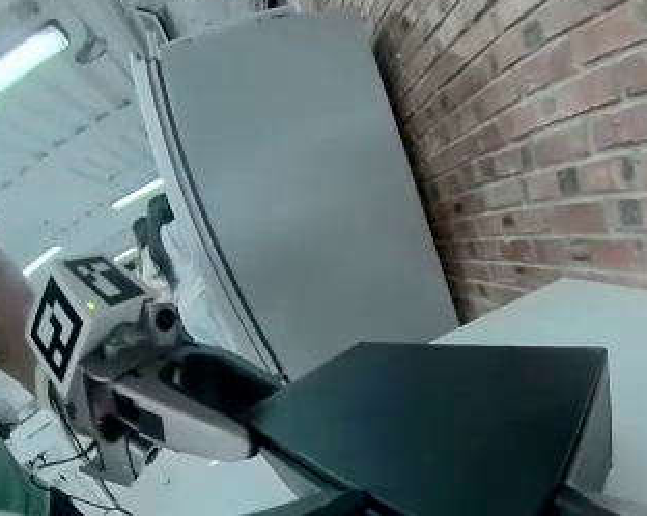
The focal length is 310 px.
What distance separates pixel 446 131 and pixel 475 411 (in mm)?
738

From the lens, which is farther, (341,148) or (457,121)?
(341,148)

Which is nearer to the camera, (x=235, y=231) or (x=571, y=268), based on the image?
(x=571, y=268)

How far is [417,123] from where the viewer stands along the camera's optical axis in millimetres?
826

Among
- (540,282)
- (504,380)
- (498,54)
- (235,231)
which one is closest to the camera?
(504,380)

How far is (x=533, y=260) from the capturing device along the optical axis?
1.705 feet

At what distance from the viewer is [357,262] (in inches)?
31.03

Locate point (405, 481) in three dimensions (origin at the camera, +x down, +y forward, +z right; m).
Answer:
(0.072, 0.082, 0.021)

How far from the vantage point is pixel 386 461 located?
9.4cm

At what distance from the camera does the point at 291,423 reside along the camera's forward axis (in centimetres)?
14.0

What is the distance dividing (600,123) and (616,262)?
0.669 feet

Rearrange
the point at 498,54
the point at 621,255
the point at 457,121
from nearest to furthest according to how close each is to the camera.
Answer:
the point at 621,255
the point at 498,54
the point at 457,121

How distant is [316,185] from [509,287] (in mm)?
511

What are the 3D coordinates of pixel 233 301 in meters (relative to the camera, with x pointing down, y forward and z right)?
(0.093, 0.758, -0.207)

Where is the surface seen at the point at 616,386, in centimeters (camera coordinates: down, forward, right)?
(9.9, 16.5, 23.9)

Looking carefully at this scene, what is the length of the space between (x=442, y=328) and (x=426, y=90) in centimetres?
62.2

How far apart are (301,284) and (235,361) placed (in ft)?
1.68

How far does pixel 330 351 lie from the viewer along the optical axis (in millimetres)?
784

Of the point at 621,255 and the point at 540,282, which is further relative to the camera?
the point at 540,282

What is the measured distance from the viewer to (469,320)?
90.1cm

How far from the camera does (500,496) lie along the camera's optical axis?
0.06 meters

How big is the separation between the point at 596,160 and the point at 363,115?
0.57 metres

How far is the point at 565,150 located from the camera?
379 millimetres
